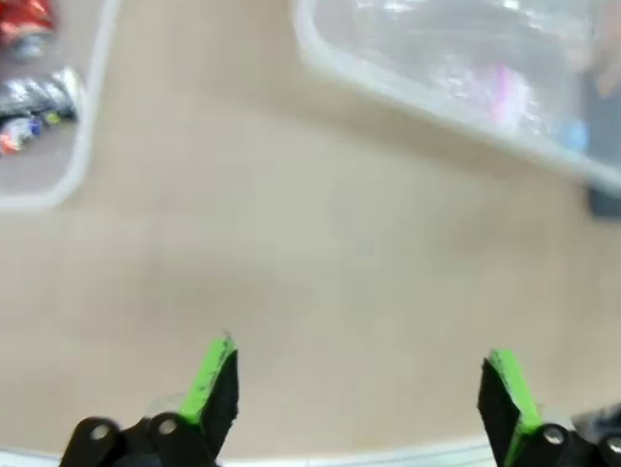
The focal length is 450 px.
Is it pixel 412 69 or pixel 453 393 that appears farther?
pixel 453 393

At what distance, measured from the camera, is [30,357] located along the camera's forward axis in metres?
0.365

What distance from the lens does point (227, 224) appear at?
41.1 centimetres

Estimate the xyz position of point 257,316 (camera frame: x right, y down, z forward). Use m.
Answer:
(-0.052, 0.080, 0.422)

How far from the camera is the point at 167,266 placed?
398 mm

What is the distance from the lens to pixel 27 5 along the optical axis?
0.312 metres

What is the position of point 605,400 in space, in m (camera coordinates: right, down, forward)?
(0.475, 0.268, 0.572)

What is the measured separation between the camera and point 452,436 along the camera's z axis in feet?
1.609

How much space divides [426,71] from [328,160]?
5.42 inches

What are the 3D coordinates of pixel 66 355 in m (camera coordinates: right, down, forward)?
(-0.237, 0.116, 0.375)

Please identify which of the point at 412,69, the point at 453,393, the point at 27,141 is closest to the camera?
the point at 27,141

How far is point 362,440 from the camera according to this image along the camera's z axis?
45.9 cm

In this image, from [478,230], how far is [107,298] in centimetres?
39.8

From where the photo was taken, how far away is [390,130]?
44.7cm

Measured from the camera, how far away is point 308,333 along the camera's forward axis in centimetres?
43.6

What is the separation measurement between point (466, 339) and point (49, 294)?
450mm

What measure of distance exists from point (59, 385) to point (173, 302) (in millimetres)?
149

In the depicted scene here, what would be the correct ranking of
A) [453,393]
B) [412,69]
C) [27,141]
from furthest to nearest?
[453,393]
[412,69]
[27,141]

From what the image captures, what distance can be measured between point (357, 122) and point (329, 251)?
0.133 m

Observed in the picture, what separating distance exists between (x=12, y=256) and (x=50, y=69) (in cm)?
18.0

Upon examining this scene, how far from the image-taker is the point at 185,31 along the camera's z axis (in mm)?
388

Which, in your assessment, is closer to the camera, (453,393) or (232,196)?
(232,196)

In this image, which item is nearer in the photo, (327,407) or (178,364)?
(178,364)
